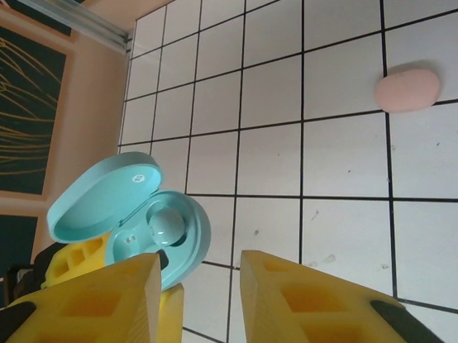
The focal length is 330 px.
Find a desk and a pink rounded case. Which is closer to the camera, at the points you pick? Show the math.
Desk: pixel (342, 153), depth ≈ 38.9 cm
Pink rounded case: pixel (407, 88), depth ≈ 33.8 cm
Depths: 33.8 < 38.9
Closer to the camera: pink rounded case
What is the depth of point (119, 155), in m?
0.135
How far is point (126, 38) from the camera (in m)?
0.816
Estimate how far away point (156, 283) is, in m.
0.086
